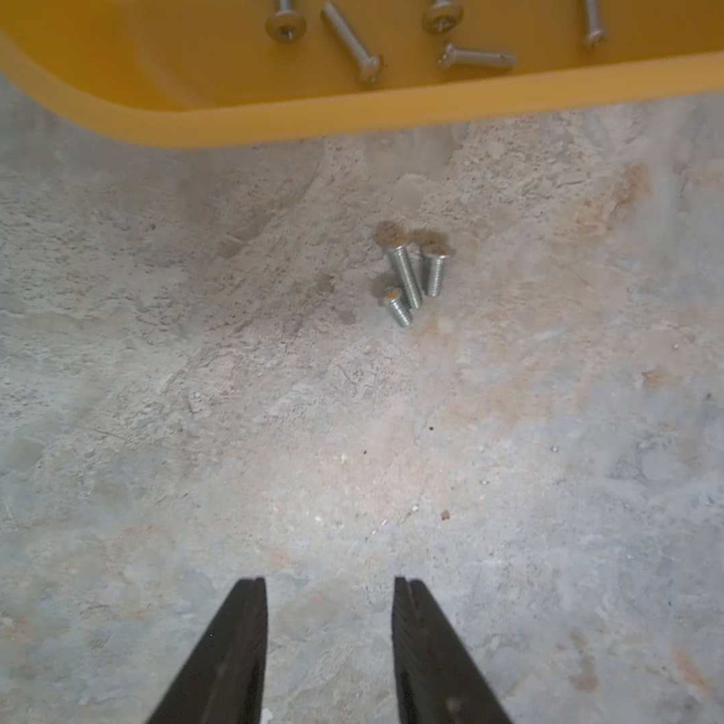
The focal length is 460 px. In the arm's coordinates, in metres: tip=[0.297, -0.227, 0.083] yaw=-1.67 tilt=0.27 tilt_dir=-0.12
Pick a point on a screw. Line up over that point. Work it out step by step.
Screw: pixel (370, 61)
Going straight down, the gripper lands at: (336, 439)
Error right in the picture ≈ 0.011 m
Error up in the picture ≈ 0.115 m
Picture right, in the arm's axes = (cos(yaw), sin(yaw)) = (cos(-1.67), sin(-1.67)) = (-0.099, -0.995)
Picture up, in the arm's axes = (-sin(yaw), cos(yaw)) = (0.995, -0.099)
Move = error right × picture right + error up × picture up = 0.011 × (-0.099, -0.995) + 0.115 × (0.995, -0.099) = (0.113, -0.022) m
Goal = tip + move = (0.297, -0.227) + (0.113, -0.022) = (0.410, -0.249) m
Distance to move = √(0.113² + (-0.022)²) = 0.115 m
Already lined up (within 0.02 m)? 0.115 ≥ 0.02, so no
